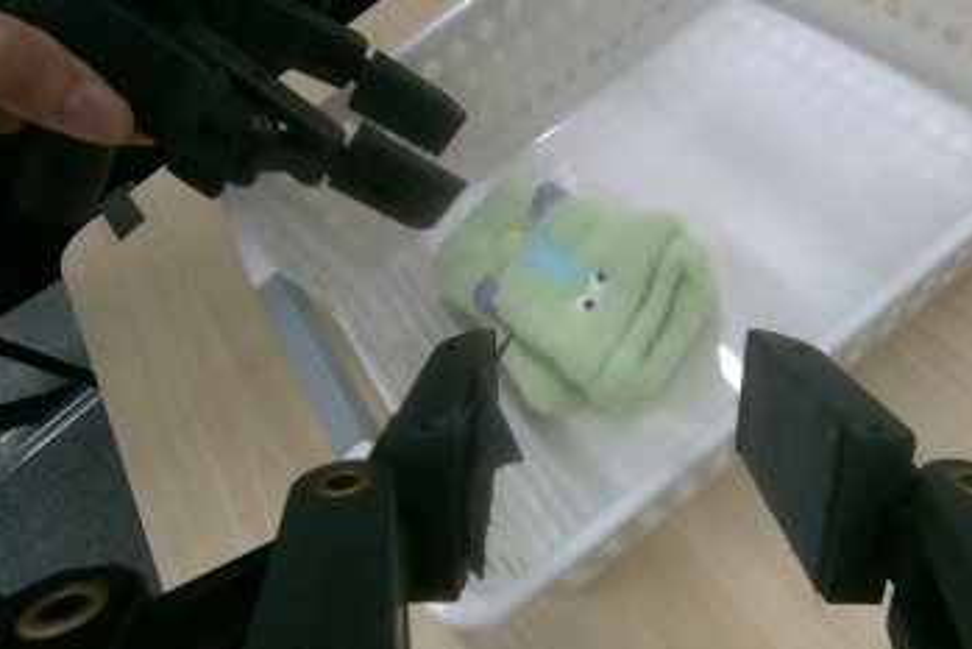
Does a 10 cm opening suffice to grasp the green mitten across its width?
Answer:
Yep.
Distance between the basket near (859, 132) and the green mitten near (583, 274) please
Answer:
14.9 cm.
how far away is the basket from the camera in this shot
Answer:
26.9 cm.
